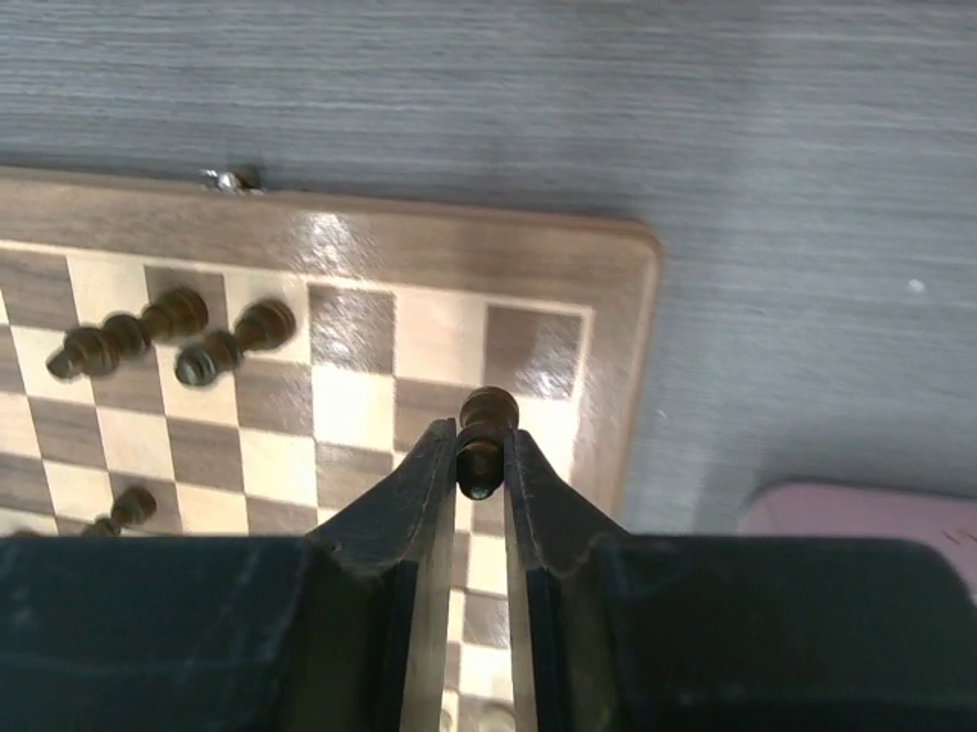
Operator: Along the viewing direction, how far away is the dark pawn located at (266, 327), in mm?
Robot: 193mm
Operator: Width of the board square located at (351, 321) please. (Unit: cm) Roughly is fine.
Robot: 3cm
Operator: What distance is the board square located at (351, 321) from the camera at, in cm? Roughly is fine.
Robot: 20cm
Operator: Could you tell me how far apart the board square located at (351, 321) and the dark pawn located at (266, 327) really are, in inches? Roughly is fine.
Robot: 1in
